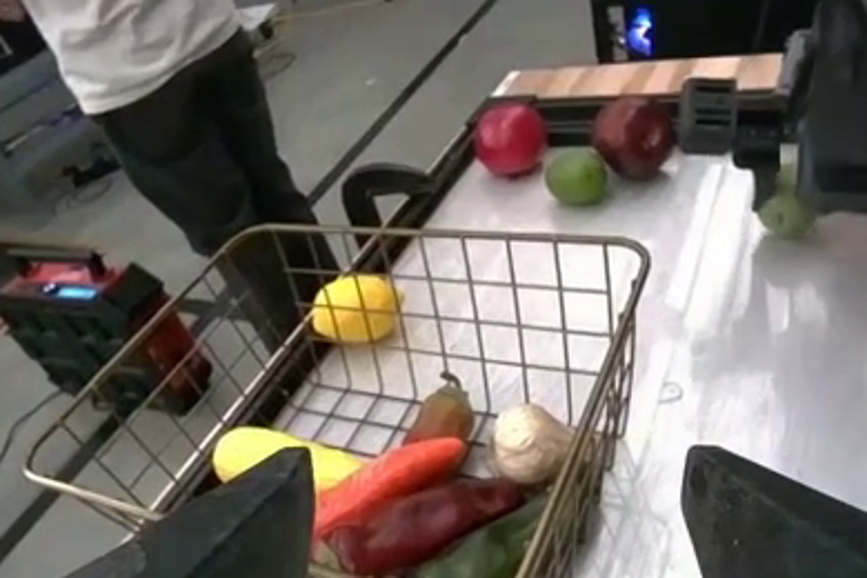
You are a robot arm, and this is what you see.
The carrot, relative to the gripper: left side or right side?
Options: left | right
left

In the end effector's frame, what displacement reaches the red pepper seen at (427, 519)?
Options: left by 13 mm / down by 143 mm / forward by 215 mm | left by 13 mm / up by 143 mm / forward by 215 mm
left by 13 mm / down by 143 mm / forward by 215 mm

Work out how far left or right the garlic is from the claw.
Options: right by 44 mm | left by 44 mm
right by 44 mm

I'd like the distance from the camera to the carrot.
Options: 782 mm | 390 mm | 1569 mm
390 mm

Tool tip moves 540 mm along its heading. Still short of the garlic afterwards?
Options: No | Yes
No

